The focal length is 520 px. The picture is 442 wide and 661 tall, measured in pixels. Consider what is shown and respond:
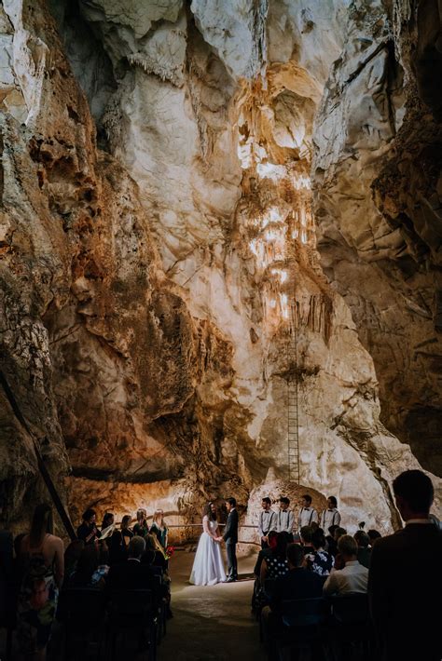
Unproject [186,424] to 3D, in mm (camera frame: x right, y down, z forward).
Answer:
(-1028, 2830, 15625)

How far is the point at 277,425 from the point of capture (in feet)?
49.8

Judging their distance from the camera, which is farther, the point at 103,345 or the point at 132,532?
the point at 103,345

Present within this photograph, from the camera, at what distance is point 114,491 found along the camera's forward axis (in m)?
13.4

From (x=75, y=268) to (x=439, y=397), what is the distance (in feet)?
27.1

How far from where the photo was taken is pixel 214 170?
14625mm

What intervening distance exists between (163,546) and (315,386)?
7882 mm

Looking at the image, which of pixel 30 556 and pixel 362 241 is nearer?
pixel 30 556

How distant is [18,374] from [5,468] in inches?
92.1

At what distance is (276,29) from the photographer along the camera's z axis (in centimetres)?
1267

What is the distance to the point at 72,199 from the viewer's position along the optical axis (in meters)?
11.8

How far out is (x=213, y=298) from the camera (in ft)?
50.1

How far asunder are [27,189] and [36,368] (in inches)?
154

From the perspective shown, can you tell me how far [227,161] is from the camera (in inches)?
576

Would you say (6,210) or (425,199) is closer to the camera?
(425,199)

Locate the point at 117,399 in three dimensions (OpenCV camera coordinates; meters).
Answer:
(-2.74, 1.85, 13.74)

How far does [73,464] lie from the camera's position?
13.1 m

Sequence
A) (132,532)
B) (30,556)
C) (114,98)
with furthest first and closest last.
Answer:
(114,98) → (132,532) → (30,556)

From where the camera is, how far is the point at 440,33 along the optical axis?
3838mm

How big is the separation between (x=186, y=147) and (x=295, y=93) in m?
4.13

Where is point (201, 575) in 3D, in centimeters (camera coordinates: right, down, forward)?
(-32, 409, 861)

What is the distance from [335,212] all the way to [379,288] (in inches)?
62.2

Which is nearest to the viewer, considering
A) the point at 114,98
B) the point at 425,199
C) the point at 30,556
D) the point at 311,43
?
the point at 30,556
